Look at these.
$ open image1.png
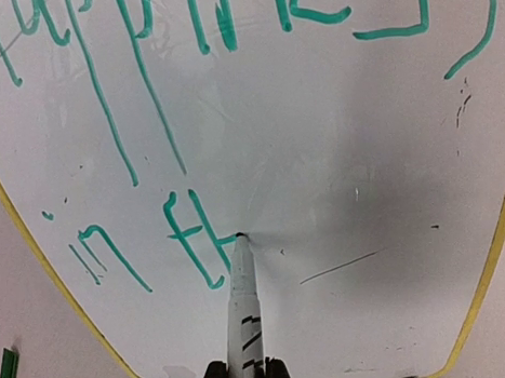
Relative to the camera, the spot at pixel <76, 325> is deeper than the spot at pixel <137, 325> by 4.2 inches.
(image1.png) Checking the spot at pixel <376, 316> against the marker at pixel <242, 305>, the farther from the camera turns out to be the spot at pixel <376, 316>.
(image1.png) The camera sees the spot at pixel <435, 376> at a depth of 7.8 inches.
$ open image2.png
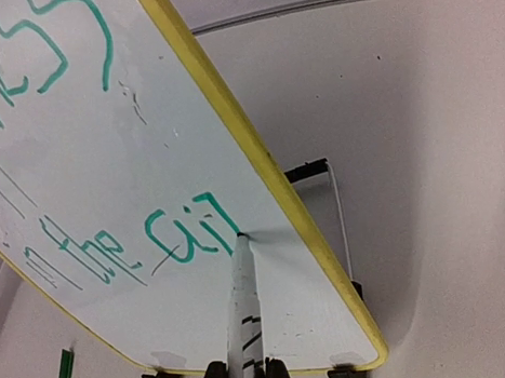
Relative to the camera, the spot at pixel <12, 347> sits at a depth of 18.5 inches.
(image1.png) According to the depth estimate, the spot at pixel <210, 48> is 3.9 inches from the camera.
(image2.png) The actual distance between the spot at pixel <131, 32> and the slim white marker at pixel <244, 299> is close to 3.4 inches.
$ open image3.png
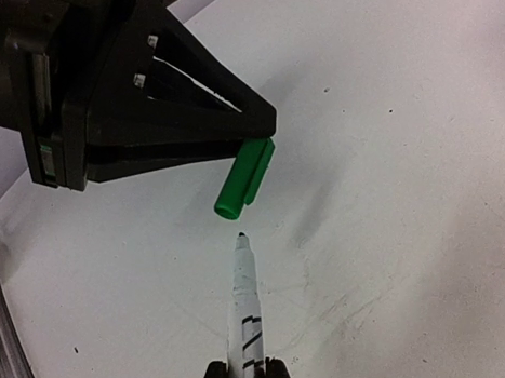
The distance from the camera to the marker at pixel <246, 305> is 4.4 inches.
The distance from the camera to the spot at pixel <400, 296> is 6.9 inches.
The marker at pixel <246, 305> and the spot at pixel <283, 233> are 4.8 inches apart.
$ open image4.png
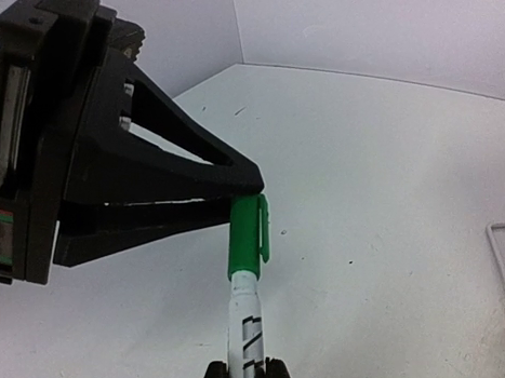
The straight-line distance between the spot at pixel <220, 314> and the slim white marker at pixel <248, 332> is 6.3 inches.
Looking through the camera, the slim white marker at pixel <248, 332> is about 4.0 inches away.
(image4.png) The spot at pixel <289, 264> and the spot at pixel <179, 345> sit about 4.0 inches from each other.
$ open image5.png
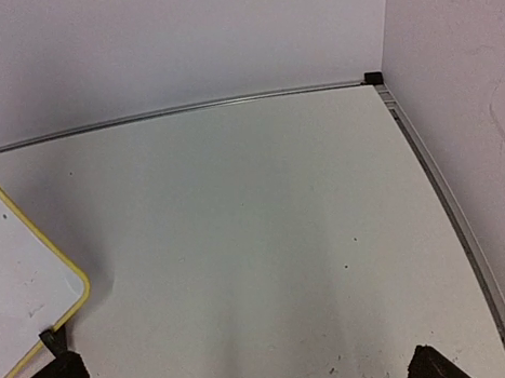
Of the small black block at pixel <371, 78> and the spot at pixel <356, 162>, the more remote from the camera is the small black block at pixel <371, 78>.
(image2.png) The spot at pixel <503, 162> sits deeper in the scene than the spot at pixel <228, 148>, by 4.0 inches.
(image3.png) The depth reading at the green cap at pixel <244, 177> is 6.1 inches.
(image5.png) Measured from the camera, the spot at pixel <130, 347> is 12.2 inches away.
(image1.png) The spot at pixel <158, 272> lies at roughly 6.2 inches from the camera.
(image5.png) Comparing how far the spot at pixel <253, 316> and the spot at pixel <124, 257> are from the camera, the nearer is the spot at pixel <253, 316>.
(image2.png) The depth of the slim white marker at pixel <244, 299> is 4.4 inches.
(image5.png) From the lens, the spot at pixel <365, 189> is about 15.9 inches away.
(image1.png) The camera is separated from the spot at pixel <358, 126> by 4.3 inches.
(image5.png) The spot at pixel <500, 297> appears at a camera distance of 11.1 inches.
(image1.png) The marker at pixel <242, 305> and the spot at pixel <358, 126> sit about 2.5 inches from each other.
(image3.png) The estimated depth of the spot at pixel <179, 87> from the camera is 6.4 inches.
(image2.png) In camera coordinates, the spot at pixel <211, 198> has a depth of 5.1 inches.
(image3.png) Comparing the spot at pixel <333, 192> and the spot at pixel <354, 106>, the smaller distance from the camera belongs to the spot at pixel <333, 192>.
